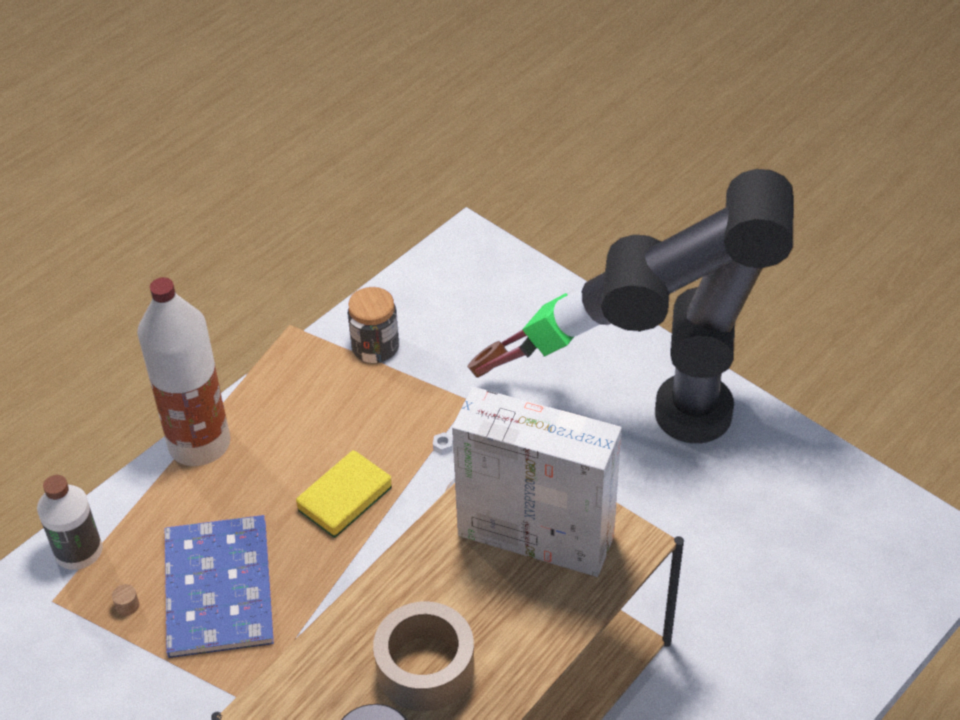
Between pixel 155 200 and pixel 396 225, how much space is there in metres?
0.603

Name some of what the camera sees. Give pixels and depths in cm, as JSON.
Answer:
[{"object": "bottle", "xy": [183, 377], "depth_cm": 210.5}, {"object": "book", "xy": [217, 586], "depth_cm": 209.2}]

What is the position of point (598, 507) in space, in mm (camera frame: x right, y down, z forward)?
(127, 158, 1745)

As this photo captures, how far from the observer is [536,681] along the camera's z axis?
1.755m

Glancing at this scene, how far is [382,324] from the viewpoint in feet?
7.554

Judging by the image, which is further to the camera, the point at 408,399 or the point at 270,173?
the point at 270,173

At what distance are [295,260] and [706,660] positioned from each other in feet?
6.702

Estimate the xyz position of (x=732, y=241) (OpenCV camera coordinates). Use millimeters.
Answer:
(305, -143, 1965)

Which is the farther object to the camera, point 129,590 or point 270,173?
point 270,173

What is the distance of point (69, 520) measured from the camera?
2058mm

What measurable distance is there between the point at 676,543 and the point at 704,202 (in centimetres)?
217.3

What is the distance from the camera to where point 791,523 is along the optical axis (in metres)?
2.157

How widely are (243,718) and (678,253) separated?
75.8 cm

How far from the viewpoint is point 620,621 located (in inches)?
80.78

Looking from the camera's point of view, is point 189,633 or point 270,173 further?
point 270,173

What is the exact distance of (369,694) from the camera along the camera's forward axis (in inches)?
68.85

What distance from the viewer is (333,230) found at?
3.900 metres

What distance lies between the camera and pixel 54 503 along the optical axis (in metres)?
2.049
